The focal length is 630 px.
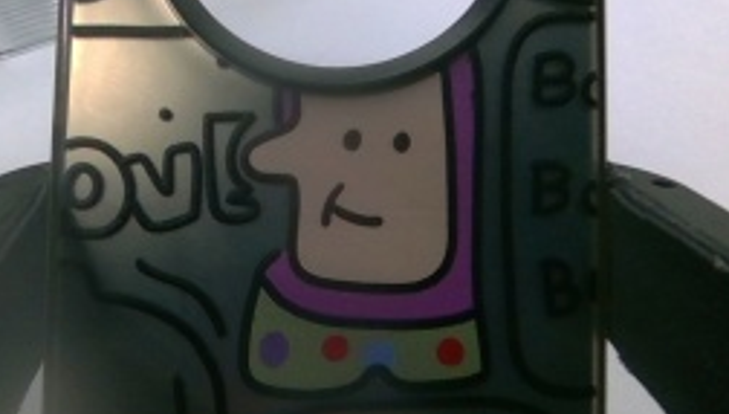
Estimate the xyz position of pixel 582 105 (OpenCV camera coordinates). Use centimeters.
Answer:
(2.6, -1.2, 7.9)

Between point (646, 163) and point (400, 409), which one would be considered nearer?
point (400, 409)

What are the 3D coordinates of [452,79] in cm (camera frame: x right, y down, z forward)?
(1.0, -1.5, 7.6)

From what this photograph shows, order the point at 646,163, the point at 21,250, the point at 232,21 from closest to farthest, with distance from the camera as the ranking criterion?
the point at 21,250 → the point at 646,163 → the point at 232,21

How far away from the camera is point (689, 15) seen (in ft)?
1.074

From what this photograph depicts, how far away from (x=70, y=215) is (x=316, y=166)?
3.0 cm

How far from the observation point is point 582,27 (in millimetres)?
79

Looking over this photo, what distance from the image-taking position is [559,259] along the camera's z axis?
0.263ft

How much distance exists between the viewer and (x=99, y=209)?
0.072 metres

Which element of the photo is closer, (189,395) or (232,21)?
(189,395)

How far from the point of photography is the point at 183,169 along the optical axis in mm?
73

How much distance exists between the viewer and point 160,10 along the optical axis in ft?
0.238

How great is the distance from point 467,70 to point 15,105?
276mm

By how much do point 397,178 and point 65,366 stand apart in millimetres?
46

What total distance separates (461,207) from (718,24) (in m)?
0.301

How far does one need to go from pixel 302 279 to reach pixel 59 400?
0.033m

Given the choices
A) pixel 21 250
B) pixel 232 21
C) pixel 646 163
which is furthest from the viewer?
pixel 232 21

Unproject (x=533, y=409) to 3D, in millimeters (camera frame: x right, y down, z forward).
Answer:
(19, 24, 81)

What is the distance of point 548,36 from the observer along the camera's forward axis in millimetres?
78

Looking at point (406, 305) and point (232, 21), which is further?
point (232, 21)

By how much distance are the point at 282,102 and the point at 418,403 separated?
39 millimetres

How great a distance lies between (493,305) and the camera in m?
0.079

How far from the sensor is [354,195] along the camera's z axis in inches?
2.99
